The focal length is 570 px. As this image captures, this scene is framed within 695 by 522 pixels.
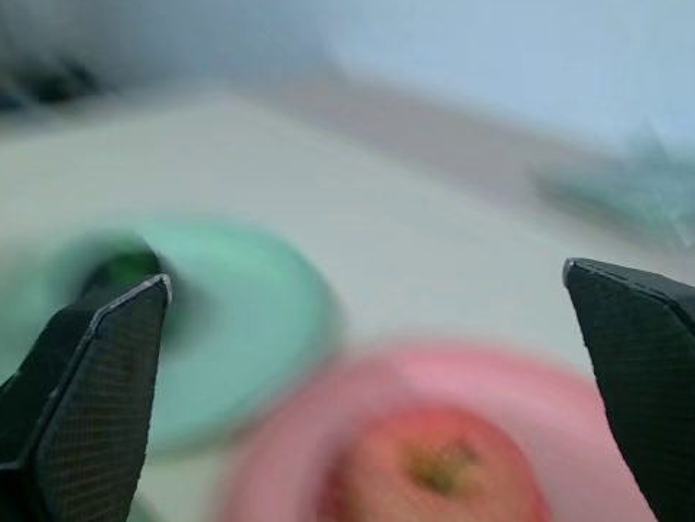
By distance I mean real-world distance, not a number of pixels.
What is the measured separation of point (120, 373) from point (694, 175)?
0.55 m

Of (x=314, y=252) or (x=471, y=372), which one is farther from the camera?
(x=314, y=252)

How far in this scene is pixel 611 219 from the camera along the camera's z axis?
1.505ft

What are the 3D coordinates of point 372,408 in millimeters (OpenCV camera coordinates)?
(11, 70, 272)

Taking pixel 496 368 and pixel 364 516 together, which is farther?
pixel 496 368

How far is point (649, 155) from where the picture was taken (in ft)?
1.76

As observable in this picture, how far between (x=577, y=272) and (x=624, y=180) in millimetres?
452

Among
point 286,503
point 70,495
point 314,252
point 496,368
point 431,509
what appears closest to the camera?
point 70,495

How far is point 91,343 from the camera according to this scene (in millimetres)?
68

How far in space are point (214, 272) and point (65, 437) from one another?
31.3 centimetres

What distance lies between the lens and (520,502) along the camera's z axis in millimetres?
194

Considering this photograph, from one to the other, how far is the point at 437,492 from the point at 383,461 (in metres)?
0.02

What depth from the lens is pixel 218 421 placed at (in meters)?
0.26

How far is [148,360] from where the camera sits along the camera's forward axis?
87 millimetres

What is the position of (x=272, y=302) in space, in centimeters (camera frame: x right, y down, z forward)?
(-4.5, 2.5, 34.1)

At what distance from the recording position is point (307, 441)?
0.25 metres

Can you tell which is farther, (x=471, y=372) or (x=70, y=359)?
(x=471, y=372)

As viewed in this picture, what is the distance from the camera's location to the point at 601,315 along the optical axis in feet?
0.30

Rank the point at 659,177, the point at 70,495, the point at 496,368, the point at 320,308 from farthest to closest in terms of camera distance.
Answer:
the point at 659,177 > the point at 320,308 > the point at 496,368 > the point at 70,495

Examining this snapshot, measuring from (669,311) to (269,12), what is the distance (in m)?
0.86

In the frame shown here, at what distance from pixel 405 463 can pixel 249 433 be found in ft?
0.28

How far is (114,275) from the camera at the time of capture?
29.9cm

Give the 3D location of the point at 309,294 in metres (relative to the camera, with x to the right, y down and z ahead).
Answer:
(-0.023, 0.020, 0.347)
